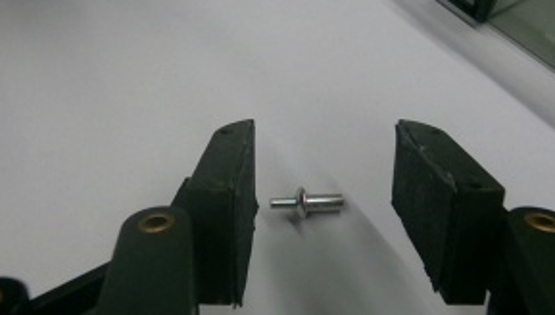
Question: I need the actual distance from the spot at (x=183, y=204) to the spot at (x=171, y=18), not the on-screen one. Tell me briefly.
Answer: ~12.4 centimeters

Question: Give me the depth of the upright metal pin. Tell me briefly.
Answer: There isn't an upright metal pin in this view.

